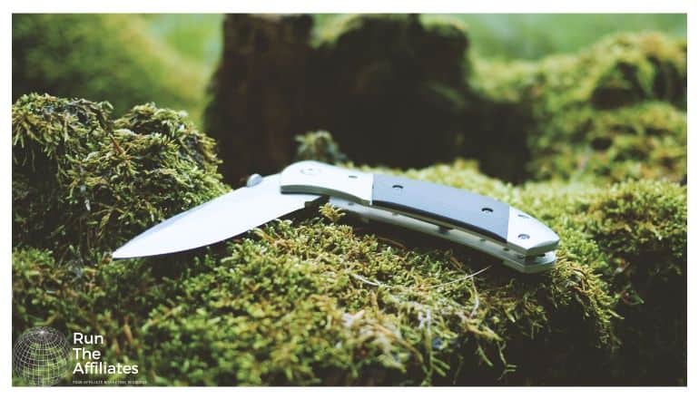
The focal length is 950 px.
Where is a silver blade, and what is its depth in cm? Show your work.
Location: (217, 219)
Edge pixels: (112, 256), (319, 196)
Size in the image = sqrt((319 - 112)**2 + (256 - 196)**2) = 216 px
Actual size ~ 8.6 cm
Depth = focal length * actual size / size in the image = 950 * 8.6 / 216 = 37.8 cm
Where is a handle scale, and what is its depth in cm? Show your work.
Location: (442, 205)
Edge pixels: (373, 187), (506, 221)
Size in the image = sqrt((506 - 373)**2 + (221 - 187)**2) = 137 px
Actual size ~ 5.7 cm
Depth = focal length * actual size / size in the image = 950 * 5.7 / 137 = 39.5 cm
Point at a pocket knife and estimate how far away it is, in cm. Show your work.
Location: (367, 204)
Edge pixels: (120, 248), (556, 237)
Size in the image = sqrt((556 - 120)**2 + (248 - 237)**2) = 436 px
Actual size ~ 18.0 cm
Depth = focal length * actual size / size in the image = 950 * 18.0 / 436 = 39.2 cm
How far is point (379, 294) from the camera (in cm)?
36.9
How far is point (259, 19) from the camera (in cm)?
58.7
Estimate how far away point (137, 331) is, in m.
0.350
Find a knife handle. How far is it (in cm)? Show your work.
Location: (424, 204)
Edge pixels: (285, 169), (557, 237)
Size in the image = sqrt((557 - 285)**2 + (237 - 169)**2) = 280 px
Actual size ~ 11.7 cm
Depth = focal length * actual size / size in the image = 950 * 11.7 / 280 = 39.7 cm
